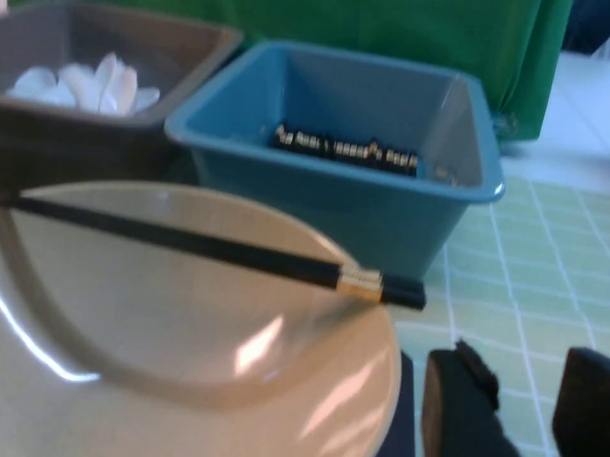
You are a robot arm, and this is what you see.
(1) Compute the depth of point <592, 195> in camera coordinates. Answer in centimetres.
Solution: The depth of point <592, 195> is 55.8 cm.
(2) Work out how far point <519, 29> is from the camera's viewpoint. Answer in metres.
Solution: Point <519, 29> lies at roughly 0.582 m from the camera.
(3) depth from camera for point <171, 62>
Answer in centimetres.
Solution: Along the camera's viewing axis, point <171, 62> is 64.3 cm out.
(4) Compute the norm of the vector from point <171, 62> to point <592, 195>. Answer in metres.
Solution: The Euclidean distance from point <171, 62> to point <592, 195> measures 0.458 m.
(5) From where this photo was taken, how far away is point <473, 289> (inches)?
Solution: Looking through the camera, point <473, 289> is about 16.0 in away.
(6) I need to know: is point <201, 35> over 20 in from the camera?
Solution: Yep.
